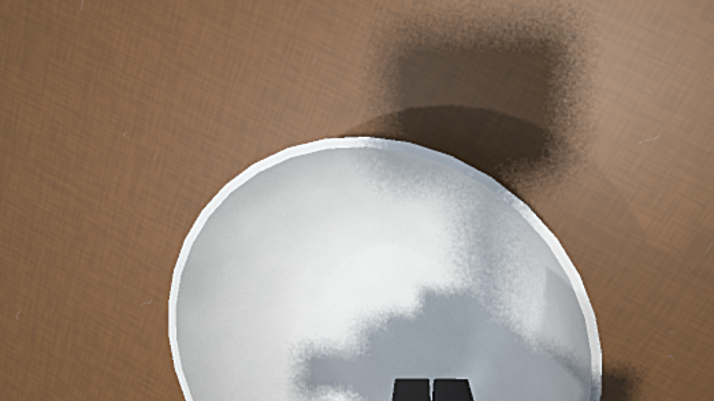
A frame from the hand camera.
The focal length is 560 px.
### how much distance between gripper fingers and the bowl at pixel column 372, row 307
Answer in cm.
9.6 centimeters

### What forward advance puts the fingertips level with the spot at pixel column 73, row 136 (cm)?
14.0 centimeters

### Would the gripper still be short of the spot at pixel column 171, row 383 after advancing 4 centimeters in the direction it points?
Yep

